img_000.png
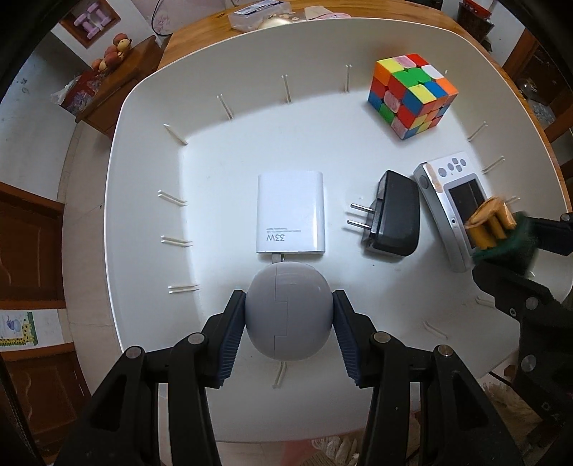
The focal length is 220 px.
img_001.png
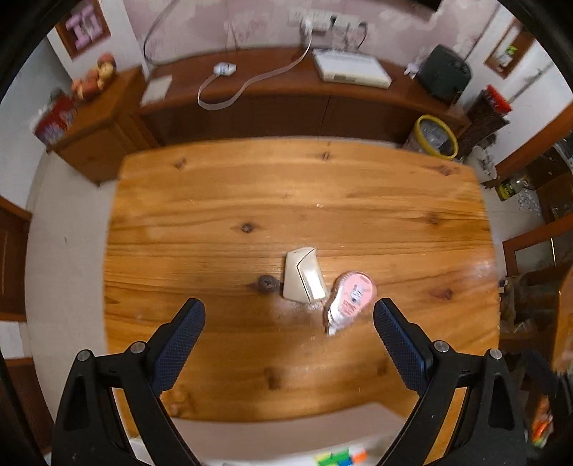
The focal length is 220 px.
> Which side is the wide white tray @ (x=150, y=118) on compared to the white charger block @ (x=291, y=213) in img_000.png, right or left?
Left
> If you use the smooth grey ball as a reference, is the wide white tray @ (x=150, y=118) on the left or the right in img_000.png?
Left
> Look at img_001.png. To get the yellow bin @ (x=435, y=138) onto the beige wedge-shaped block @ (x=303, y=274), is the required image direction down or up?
Down
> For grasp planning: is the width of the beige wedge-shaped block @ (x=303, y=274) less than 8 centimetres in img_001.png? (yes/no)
Yes
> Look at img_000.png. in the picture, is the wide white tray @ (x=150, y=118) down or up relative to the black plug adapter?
Up
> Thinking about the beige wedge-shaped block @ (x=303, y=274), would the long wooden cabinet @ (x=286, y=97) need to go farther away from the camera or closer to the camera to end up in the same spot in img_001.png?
Closer
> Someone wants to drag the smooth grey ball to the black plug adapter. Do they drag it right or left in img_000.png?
Right
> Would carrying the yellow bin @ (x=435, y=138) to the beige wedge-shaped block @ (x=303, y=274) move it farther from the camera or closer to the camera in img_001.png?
Closer
